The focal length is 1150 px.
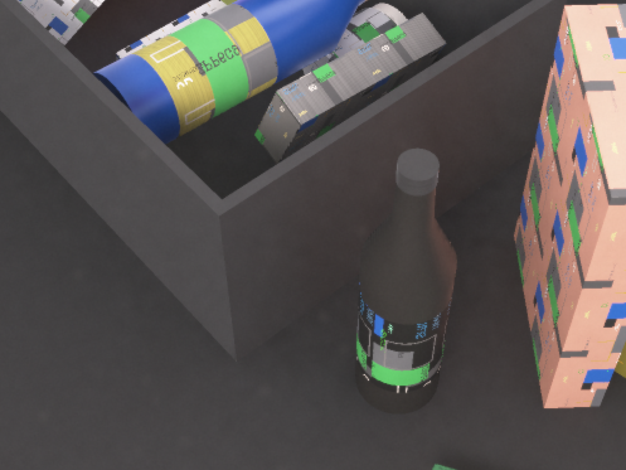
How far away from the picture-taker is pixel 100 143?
1.03 meters

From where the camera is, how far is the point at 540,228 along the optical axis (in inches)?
39.93

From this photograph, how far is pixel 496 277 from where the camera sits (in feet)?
3.65

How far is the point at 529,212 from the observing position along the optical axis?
3.482 ft

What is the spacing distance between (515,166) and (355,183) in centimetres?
26.8

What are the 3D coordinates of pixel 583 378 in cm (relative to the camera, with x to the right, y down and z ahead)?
(23.4, 12.4, 98.5)

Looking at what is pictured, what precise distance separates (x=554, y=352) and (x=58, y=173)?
545 mm

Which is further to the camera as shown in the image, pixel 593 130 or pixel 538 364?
pixel 538 364

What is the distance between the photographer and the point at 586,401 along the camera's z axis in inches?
40.11

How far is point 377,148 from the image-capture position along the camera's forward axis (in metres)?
0.98

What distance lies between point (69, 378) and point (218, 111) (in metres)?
0.28

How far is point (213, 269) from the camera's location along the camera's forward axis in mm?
965

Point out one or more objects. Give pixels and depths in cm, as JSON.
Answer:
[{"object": "bottle", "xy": [404, 294], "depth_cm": 87.5}, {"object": "box", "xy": [347, 86], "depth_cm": 106.1}]

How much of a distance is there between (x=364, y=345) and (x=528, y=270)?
0.665ft

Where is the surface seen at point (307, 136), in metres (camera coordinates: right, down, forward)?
(-0.005, -0.093, 1.087)

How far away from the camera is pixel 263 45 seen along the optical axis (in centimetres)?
107.9
